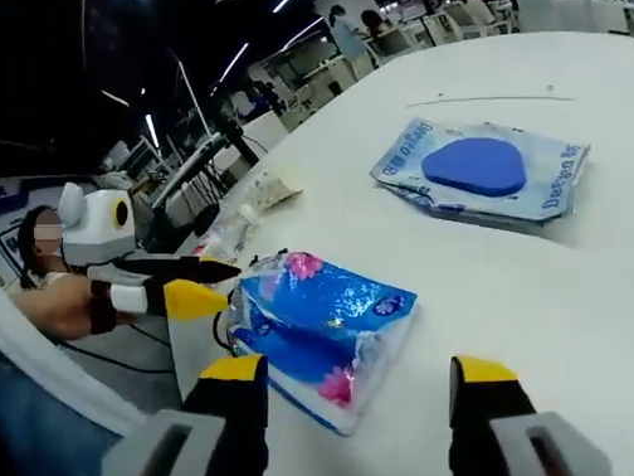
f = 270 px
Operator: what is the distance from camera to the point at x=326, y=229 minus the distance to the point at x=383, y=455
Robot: 18.4 cm
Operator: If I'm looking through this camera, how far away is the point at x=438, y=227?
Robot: 19.8 cm
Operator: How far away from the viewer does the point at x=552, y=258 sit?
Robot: 11.8 cm
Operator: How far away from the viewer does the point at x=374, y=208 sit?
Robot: 26.7 cm
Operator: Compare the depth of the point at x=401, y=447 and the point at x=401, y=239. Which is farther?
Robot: the point at x=401, y=239
